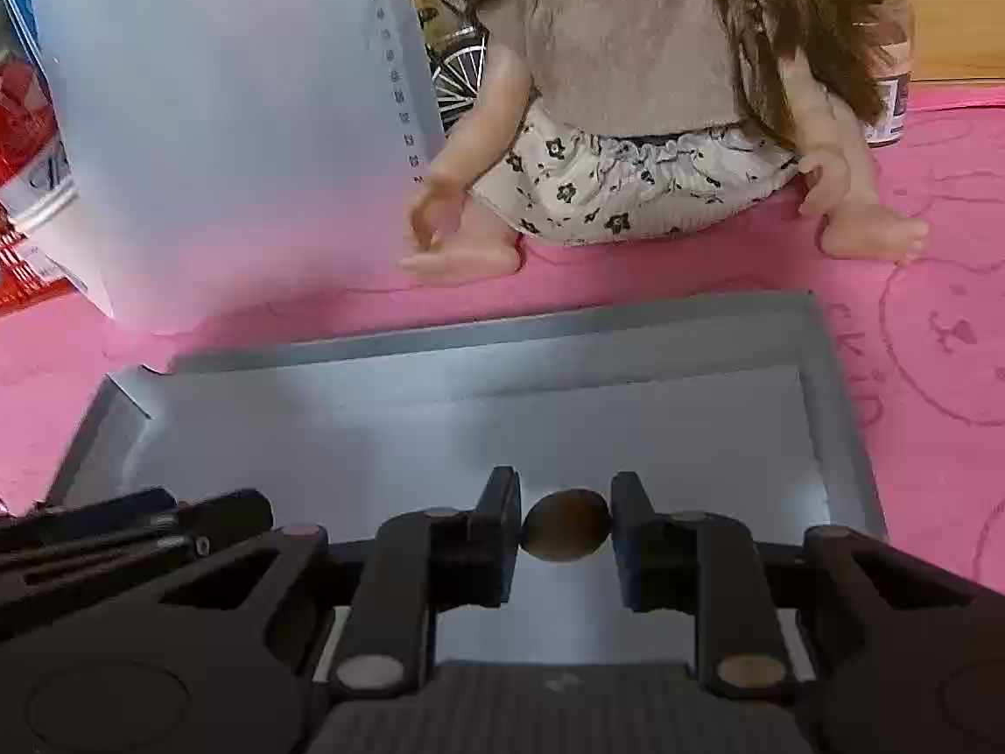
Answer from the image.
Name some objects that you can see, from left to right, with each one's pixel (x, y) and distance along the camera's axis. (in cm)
white plastic cup: [56, 229], 29.7 cm
gray tray: [737, 405], 20.6 cm

